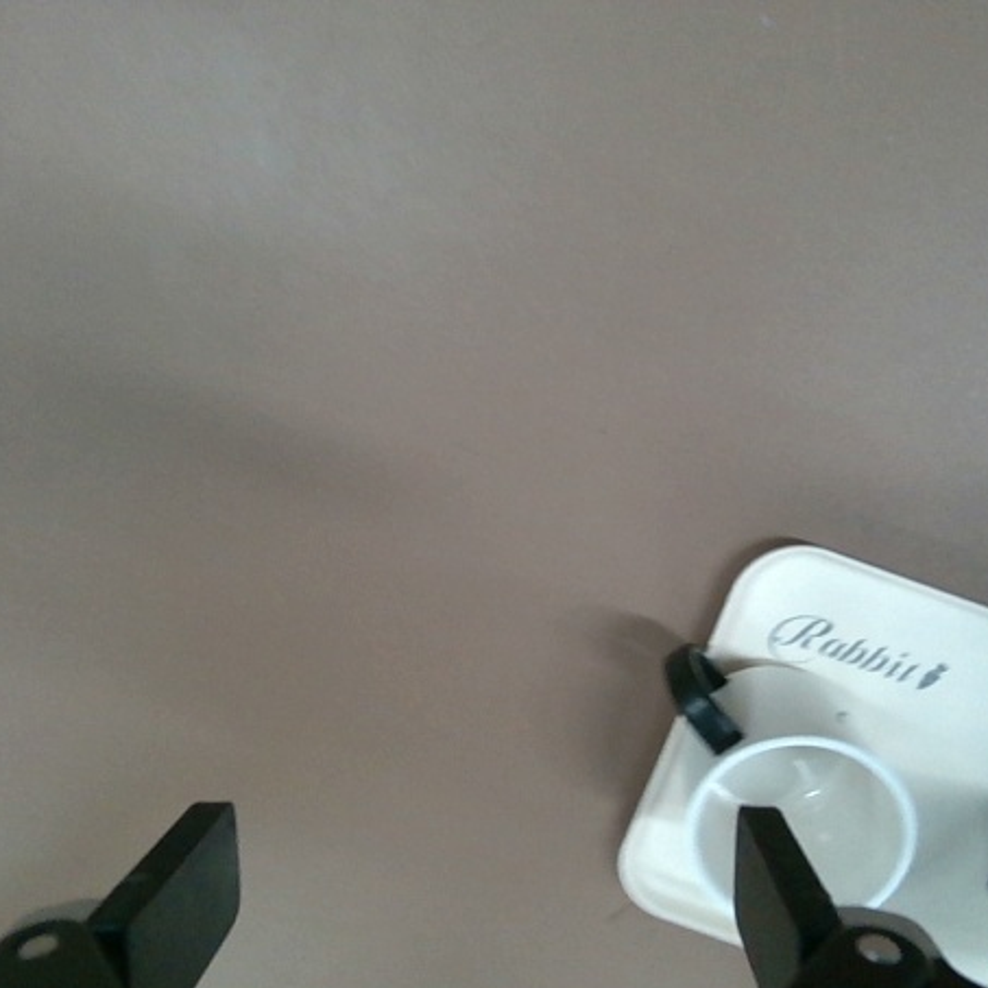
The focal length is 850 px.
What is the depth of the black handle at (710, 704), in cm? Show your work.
Actual span ≈ 5.0 cm
Opposite edges: (671, 652), (737, 740)
Span in the image = √((737 - 671)² + (740 - 652)²) = 110 px
Distance = focal length · actual span / span in the image = 850 · 5.0 / 110 = 38.6 cm
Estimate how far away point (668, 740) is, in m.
0.45
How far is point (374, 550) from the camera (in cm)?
43.7
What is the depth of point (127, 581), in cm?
45.6
